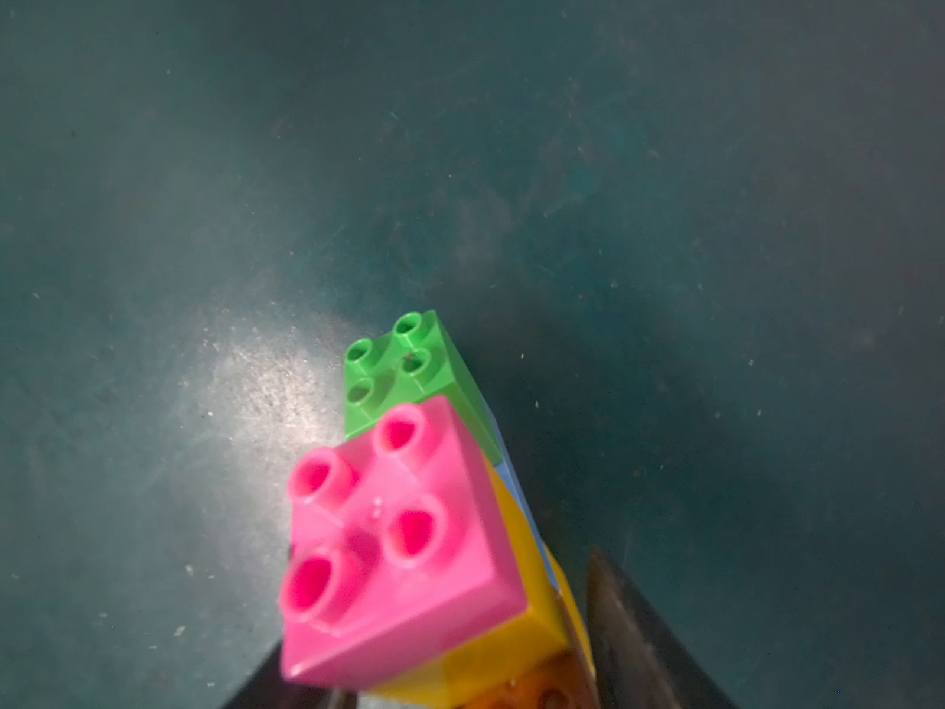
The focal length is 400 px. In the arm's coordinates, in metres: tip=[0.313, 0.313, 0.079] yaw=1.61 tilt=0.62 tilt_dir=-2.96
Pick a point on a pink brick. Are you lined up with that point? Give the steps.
Pink brick: pixel (377, 513)
Where the gripper would land if lowered vertically: (482, 509)
Gap right in the image ≈ -0.012 m
Gap up in the image ≈ 0.019 m
Image right, in the arm's axes = (cos(yaw), sin(yaw)) = (cos(1.61), sin(1.61)) = (-0.039, 0.999)
Image up, in the arm's axes = (-sin(yaw), cos(yaw)) = (-0.999, -0.039)
Move = gap right × image right + gap up × image up = -0.012 × (-0.039, 0.999) + 0.019 × (-0.999, -0.039) = (-0.019, -0.013) m
Goal = tip + move = (0.313, 0.313) + (-0.019, -0.013) = (0.294, 0.300) m
Length of the move = √((-0.019)² + (-0.013)²) = 0.023 m
Lined up (within 0.02 m)? 0.023 ≥ 0.02, so no
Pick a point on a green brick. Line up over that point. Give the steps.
Green brick: pixel (404, 367)
Where the gripper would land if lowered vertically: (482, 509)
Gap right in the image ≈ -0.017 m
Gap up in the image ≈ 0.047 m
Image right, in the arm's axes = (cos(yaw), sin(yaw)) = (cos(1.61), sin(1.61)) = (-0.039, 0.999)
Image up, in the arm's axes = (-sin(yaw), cos(yaw)) = (-0.999, -0.039)
Move = gap right × image right + gap up × image up = -0.017 × (-0.039, 0.999) + 0.047 × (-0.999, -0.039) = (-0.046, -0.019) m
Goal = tip + move = (0.313, 0.313) + (-0.046, -0.019) = (0.267, 0.294) m
Length of the move = √((-0.046)² + (-0.019)²) = 0.050 m
Lined up before the move (within 0.02 m)? 0.050 ≥ 0.02, so no
